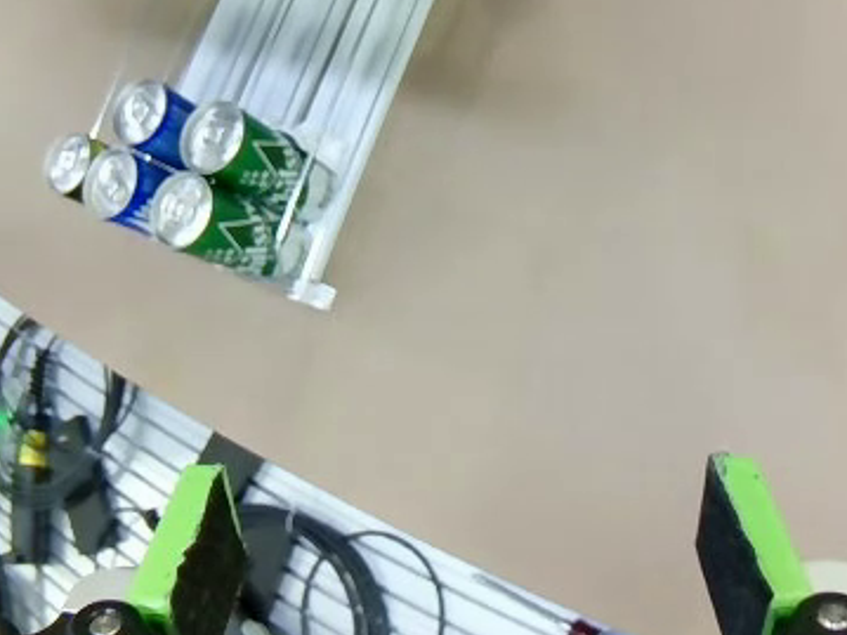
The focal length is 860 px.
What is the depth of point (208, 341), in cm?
67.3
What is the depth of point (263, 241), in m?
0.59
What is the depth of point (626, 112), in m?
0.61
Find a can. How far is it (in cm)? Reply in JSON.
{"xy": [218, 225], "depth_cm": 54.4}
